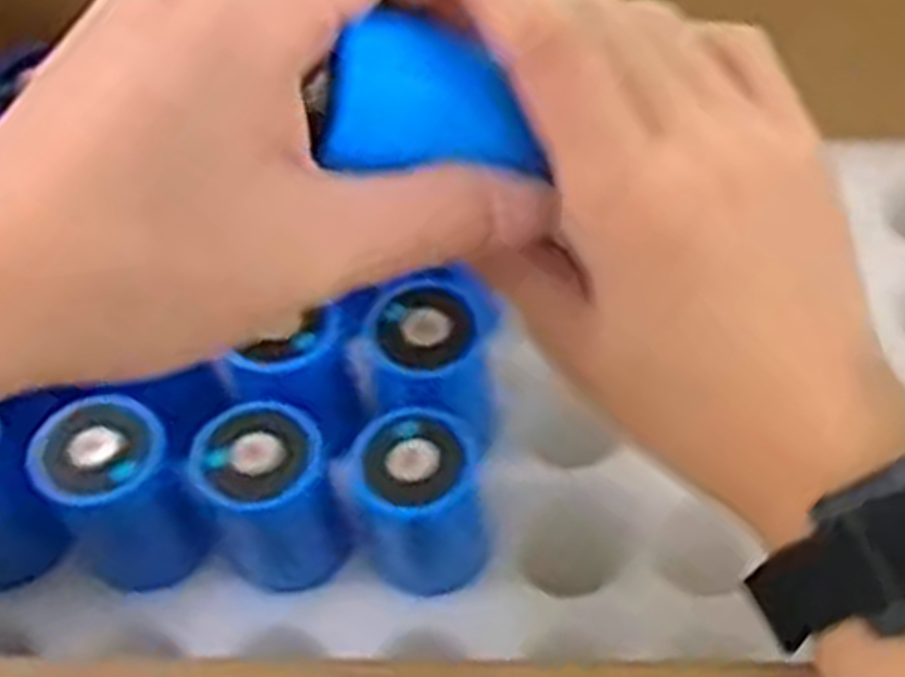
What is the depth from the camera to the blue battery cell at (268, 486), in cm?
46.8
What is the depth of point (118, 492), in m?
0.447
